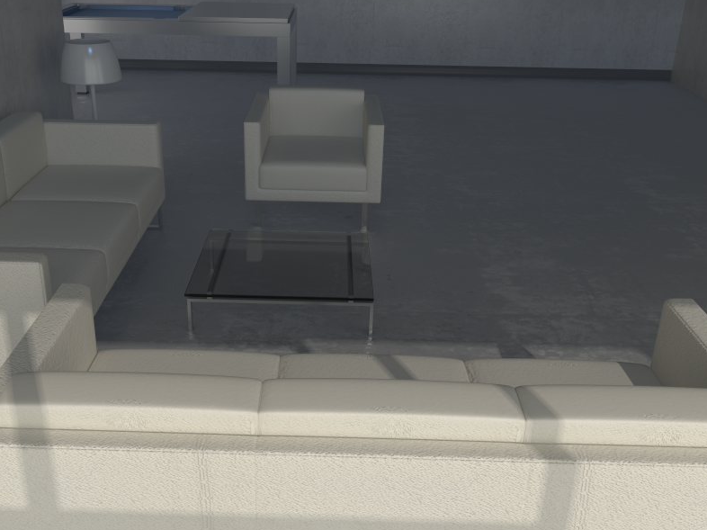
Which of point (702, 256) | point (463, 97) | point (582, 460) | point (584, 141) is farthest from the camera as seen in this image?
point (463, 97)

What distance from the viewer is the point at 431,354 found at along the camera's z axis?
127 inches

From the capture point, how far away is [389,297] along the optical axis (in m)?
3.69

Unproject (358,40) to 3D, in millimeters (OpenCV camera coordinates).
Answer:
(51, -2419, 8620)

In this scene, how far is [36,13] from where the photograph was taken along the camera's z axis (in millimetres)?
4564

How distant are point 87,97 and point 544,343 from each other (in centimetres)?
550

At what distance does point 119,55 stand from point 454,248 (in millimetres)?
5792

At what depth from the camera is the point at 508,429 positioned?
5.62ft

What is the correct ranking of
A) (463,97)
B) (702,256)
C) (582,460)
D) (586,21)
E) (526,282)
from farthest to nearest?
(586,21) → (463,97) → (702,256) → (526,282) → (582,460)

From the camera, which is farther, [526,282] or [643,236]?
[643,236]

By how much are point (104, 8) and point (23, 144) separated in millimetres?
3770

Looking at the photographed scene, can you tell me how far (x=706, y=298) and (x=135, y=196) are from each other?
2723 mm

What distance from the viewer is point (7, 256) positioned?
2.51 meters

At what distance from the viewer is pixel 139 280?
376 cm

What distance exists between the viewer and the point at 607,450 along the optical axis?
1.71m

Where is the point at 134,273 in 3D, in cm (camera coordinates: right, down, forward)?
(-106, 4, 383)

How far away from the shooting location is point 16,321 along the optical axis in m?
2.56

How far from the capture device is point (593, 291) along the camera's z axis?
3.82 metres

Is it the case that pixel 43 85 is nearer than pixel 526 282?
No

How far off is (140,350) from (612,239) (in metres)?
2.92

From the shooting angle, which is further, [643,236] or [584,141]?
[584,141]

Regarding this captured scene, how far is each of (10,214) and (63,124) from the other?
0.83m

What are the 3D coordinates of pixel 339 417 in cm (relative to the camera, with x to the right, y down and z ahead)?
(-3, 32, 169)
